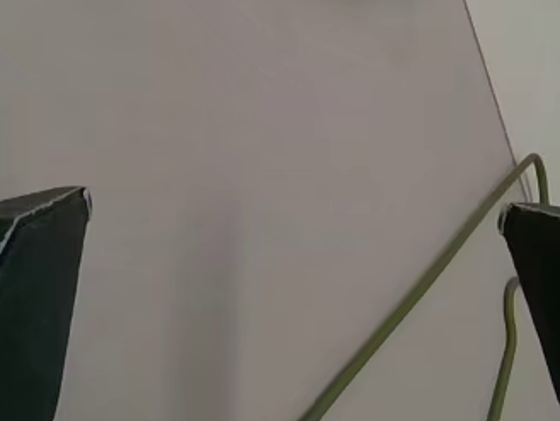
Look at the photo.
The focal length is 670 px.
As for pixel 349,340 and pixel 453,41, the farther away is pixel 453,41.
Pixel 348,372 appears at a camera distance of 8.3 in.
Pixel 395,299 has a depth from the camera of 9.5 in.
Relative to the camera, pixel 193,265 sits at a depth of 7.0 in.
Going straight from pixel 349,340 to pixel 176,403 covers 2.8 in.
